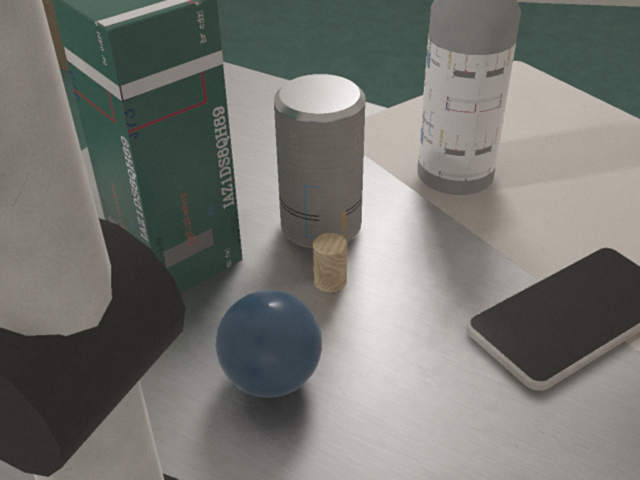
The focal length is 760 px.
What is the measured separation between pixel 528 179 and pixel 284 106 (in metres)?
0.254

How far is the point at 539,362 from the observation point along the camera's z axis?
1.618ft

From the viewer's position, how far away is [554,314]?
52.7 centimetres

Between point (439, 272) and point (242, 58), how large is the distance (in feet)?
7.945

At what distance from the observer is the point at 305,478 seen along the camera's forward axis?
43.8 cm

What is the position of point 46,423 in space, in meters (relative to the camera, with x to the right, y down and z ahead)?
(-0.086, 0.058, 0.238)

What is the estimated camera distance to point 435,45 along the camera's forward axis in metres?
0.585

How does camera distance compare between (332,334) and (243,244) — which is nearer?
(332,334)

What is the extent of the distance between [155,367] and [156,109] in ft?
0.558

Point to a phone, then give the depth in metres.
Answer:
(563,319), 0.523 metres

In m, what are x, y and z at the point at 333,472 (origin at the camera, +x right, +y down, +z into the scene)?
(0.008, 0.136, 0.441)

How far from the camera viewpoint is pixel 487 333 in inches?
20.22

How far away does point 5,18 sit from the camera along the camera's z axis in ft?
0.620

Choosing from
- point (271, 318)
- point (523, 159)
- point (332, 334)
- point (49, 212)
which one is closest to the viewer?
point (49, 212)

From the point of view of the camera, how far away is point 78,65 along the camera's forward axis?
477mm

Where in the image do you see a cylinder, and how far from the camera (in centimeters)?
[330, 262], 54.0 centimeters

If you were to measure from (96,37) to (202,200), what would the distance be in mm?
137

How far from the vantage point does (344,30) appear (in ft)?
9.983

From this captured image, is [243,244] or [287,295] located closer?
[287,295]
